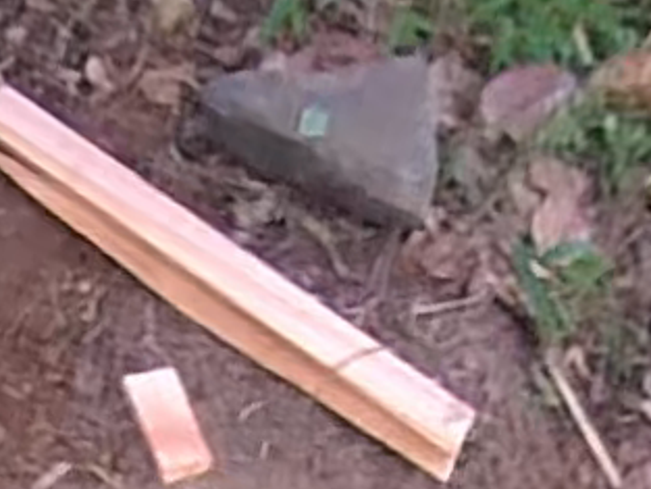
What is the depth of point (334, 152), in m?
0.878
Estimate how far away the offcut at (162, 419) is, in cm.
79.9
